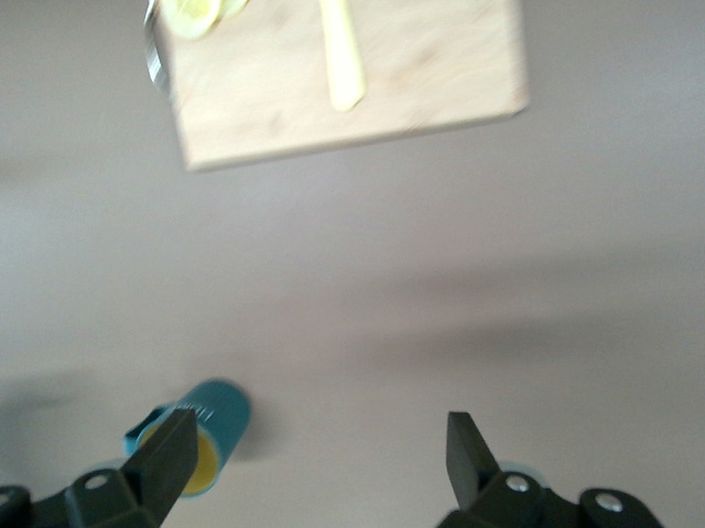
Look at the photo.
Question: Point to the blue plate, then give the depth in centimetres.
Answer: I can't spot any blue plate.

Question: Check whether the distance from the camera to the spot at pixel 320,266 exceeds 100 cm. Answer yes or no.
Answer: No.

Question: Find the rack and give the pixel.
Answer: I can't see the rack here.

Question: quick q: the spot at pixel 396,91 under 80 cm from the cam? Answer yes or no.
Answer: Yes.

Question: Let me know the depth of the cup. I need it in centimetres.
Answer: Around 40 cm.

